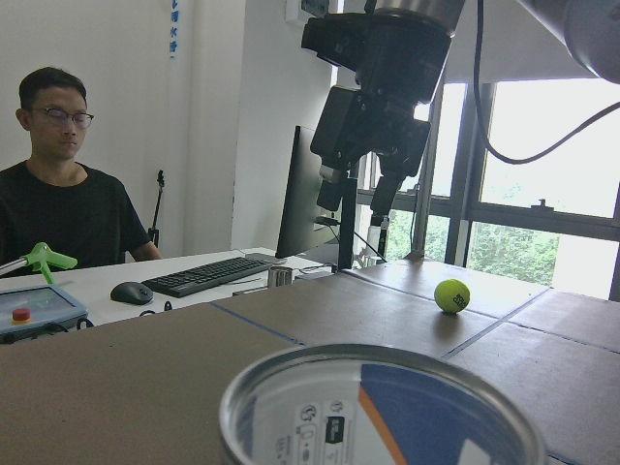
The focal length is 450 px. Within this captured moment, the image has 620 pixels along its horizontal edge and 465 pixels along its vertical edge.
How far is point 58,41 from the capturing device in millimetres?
2268

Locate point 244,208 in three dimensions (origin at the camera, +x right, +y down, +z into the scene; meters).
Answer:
(-0.367, -0.146, 2.505)

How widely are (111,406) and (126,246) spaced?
1.22 meters

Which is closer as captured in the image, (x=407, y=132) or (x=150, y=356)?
(x=407, y=132)

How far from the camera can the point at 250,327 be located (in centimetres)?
72.0

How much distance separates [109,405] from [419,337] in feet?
1.56

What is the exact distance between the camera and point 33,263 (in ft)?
3.56

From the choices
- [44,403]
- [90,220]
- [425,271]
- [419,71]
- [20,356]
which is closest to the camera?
[419,71]

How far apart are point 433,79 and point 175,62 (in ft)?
7.73

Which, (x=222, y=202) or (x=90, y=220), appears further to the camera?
(x=222, y=202)

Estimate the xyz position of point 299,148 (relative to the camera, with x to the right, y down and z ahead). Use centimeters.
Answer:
(-2.5, -20.2, 105.4)

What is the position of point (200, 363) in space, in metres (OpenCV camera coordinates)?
(-0.143, 0.167, 0.584)

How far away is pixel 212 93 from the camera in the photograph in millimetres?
2450

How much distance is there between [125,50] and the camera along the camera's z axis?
2530 millimetres

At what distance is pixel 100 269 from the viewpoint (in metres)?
1.33

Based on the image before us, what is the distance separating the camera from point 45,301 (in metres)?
0.95

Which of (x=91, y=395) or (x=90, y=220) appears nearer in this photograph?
(x=91, y=395)

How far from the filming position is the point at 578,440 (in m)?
0.48

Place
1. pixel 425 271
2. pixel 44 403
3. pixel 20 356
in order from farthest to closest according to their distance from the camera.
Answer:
pixel 425 271
pixel 20 356
pixel 44 403

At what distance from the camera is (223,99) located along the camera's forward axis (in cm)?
241.1

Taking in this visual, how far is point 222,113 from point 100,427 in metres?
2.18

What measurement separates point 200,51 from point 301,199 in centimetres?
172.7

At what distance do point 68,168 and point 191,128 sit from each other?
4.031ft
